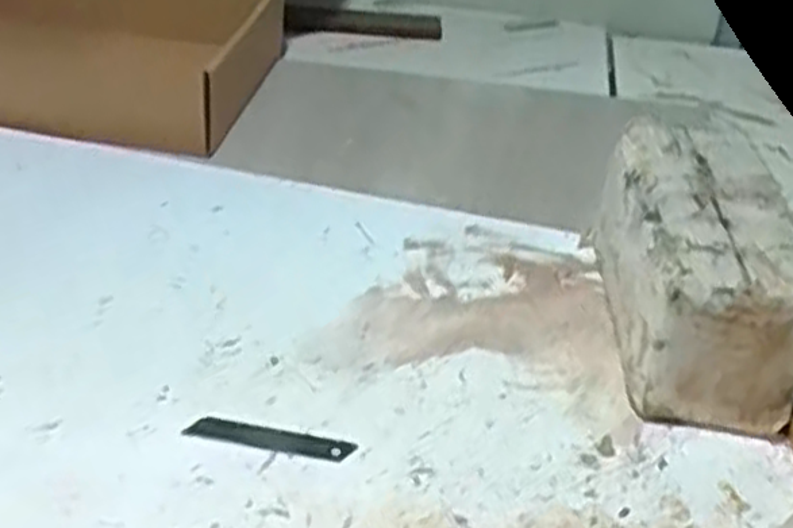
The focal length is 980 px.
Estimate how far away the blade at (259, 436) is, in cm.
58.1
